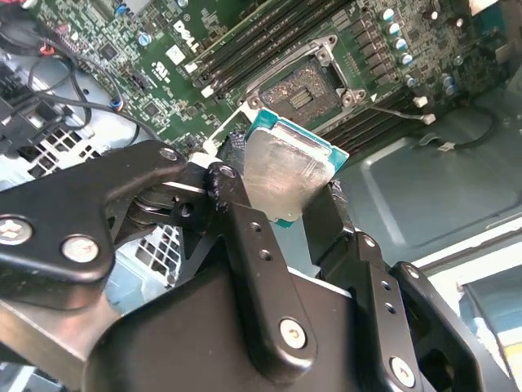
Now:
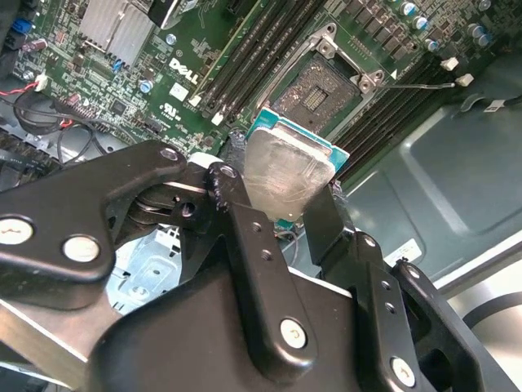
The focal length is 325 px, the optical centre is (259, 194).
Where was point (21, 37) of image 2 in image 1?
out of view
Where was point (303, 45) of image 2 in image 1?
[303, 47]
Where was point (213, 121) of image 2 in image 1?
[202, 92]
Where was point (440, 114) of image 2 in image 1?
[401, 143]
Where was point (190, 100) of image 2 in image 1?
[186, 66]
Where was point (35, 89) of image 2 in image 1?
[22, 4]
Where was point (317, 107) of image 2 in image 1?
[301, 107]
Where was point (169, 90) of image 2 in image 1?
[166, 50]
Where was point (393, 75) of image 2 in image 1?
[373, 98]
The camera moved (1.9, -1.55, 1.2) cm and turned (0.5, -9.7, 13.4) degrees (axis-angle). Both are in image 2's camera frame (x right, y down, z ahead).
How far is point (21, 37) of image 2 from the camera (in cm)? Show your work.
Match in image 1: out of view, so can't triangulate
Estimated depth ~ 24.8 cm
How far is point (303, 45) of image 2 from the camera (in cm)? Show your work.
Match in image 1: (303, 47)
Lens distortion: small
Corrected for the turn = (303, 47) rotated by (-0.5, 9.7, -13.4) degrees = (324, 33)
Shift in x = 324 - 303 = 21 px
Pixels from centre = 324 - 259 = 65 px
Depth = (focal length * move right - pixels from centre * move ahead) / shift = (325 * 1.9 - 65 * 1.2) / 21 = (617.5 - 78) / 21 = 539.5 / 21 = 25.7 cm
